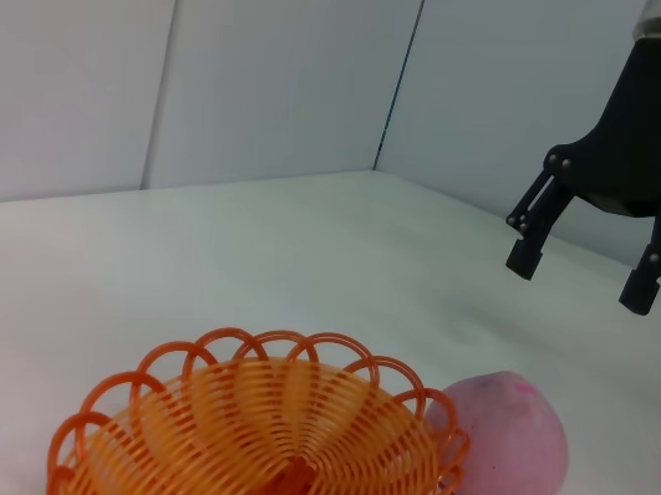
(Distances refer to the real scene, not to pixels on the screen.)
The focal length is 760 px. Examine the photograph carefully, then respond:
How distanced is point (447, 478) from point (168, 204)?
1.188ft

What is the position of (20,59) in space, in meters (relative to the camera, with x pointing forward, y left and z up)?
(0.472, 0.189, 0.116)

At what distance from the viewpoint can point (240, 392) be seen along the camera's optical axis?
31.0cm

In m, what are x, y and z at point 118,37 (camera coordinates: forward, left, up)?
(0.523, 0.144, 0.143)

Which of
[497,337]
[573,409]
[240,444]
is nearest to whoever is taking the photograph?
[240,444]

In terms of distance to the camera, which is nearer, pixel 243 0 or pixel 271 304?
pixel 271 304

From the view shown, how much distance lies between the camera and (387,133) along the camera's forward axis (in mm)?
870

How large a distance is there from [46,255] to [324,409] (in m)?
0.21

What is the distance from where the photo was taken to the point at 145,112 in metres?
0.57

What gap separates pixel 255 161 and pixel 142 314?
1.035 feet

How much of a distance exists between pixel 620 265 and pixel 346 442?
54.2 centimetres

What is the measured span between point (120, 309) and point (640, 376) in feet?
1.09

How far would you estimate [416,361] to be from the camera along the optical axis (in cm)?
43.3

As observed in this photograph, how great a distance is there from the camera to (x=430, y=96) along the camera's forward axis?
0.84 meters

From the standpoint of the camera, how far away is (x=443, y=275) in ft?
1.94

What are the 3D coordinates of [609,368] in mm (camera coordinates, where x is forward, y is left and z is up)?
(497, -183, -80)

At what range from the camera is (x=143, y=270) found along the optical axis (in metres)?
0.46

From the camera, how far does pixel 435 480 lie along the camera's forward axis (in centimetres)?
26.9

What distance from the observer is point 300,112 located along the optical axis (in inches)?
28.34

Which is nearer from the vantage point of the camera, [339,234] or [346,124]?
[339,234]

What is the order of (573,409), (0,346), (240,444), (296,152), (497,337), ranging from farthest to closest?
(296,152), (497,337), (573,409), (0,346), (240,444)

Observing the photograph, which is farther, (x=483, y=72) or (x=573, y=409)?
(x=483, y=72)

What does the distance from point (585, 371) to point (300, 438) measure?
24.4 centimetres
